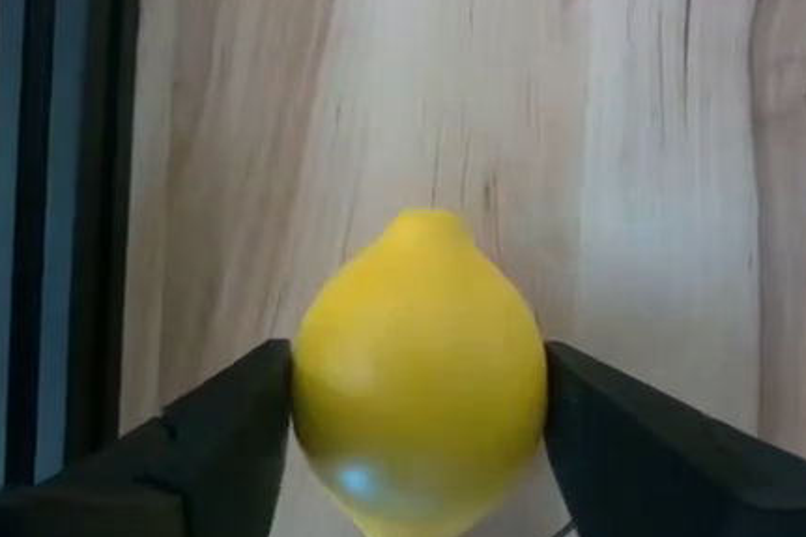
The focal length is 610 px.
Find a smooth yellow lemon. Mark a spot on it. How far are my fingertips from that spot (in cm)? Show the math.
Where the fingertips would meet: at (414, 366), depth ~ 11.0 cm
Smooth yellow lemon: at (417, 391), depth ~ 8.9 cm
Forward = object depth - fingertip depth = 8.9 - 11.0 = -2.1 cm
Right of the fingertips ~ -0.1 cm
Down from the fingertips ~ 0.0 cm
Distance = sqrt(forward**2 + right**2 + down**2) = sqrt((-2.1)**2 + (-0.1)**2 + 0.0**2) = 2.1 cm
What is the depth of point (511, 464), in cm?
9.4
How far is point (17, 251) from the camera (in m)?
0.12
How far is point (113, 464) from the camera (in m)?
0.06
